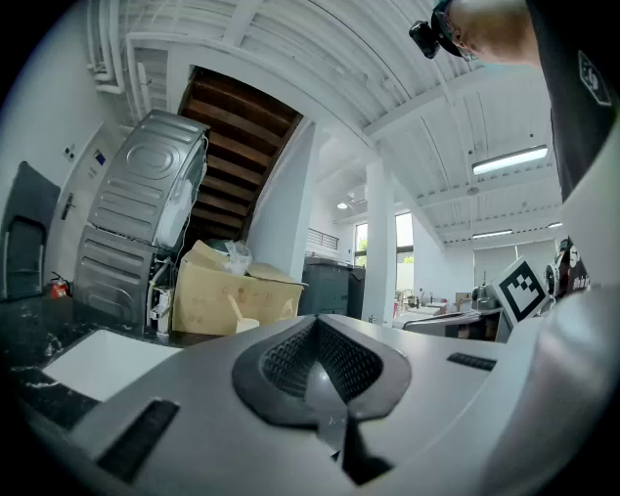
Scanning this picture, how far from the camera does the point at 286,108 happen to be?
1.211m

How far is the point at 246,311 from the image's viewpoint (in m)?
0.565

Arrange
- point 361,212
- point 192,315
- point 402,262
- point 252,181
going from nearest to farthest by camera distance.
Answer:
point 192,315 → point 252,181 → point 361,212 → point 402,262

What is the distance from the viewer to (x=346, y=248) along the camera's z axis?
14.270ft

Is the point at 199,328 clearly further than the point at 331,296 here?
No

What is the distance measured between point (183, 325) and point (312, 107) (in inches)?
72.70

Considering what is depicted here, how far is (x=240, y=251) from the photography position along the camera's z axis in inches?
27.99

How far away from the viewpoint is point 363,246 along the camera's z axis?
4113 mm

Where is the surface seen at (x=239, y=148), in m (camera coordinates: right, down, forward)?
(-0.812, -1.136, 1.402)

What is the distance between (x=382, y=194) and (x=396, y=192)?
102.4 centimetres

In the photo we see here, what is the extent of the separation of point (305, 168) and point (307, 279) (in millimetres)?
939

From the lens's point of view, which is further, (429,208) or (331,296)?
(429,208)

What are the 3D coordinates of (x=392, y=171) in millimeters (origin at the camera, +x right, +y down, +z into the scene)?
(1247, -1152, 1910)

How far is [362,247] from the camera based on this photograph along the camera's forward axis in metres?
4.138

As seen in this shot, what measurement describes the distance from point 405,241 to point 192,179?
559.0cm

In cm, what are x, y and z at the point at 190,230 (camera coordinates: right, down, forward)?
(-184.3, -26.4, 191.1)

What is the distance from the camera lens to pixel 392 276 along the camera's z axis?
1.316 metres

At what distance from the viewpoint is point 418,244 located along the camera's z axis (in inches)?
183.99

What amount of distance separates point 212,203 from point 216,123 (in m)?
1.018

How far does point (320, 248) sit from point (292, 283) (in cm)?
368.7

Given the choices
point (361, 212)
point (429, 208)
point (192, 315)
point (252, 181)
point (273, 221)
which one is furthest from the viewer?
point (361, 212)

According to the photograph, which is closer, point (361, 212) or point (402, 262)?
point (361, 212)

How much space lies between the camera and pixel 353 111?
125.6 cm
